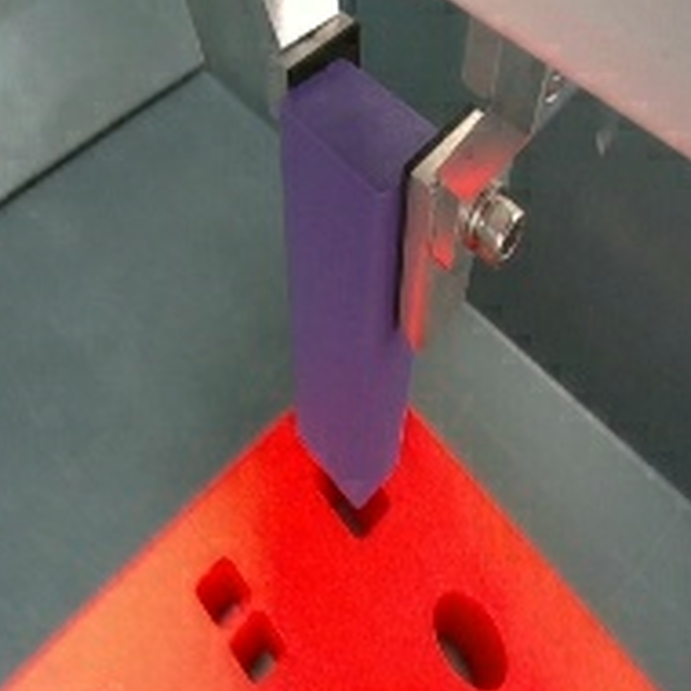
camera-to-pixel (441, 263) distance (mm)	127
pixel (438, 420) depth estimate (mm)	360
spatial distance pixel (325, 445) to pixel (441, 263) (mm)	83
